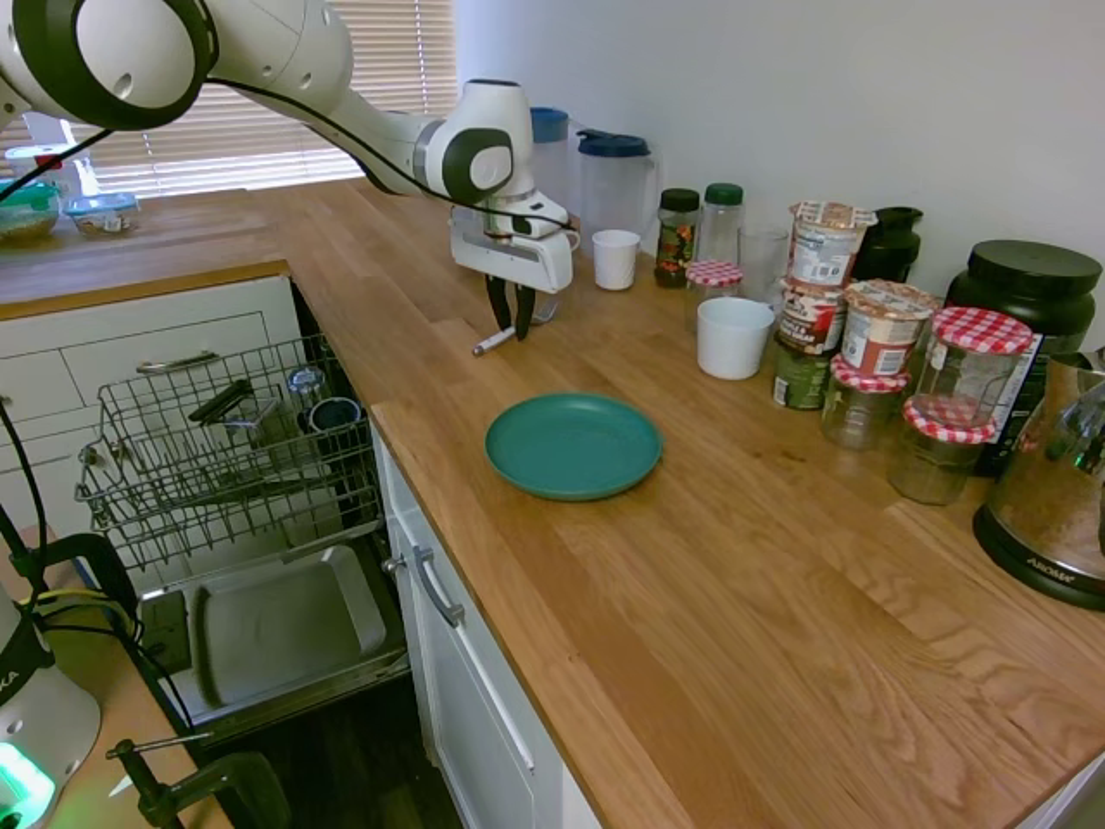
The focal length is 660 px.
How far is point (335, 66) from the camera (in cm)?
57.4
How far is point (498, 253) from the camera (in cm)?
91.7
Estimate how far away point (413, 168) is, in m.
0.766
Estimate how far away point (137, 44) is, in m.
0.407
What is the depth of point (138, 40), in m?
0.407
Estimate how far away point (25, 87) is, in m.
0.434
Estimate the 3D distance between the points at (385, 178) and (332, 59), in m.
0.238
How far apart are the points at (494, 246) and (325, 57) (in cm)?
38.0
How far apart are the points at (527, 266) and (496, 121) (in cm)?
18.7
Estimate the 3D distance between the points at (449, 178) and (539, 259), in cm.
17.1
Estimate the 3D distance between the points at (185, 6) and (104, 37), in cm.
6.2
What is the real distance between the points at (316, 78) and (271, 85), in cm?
3.7
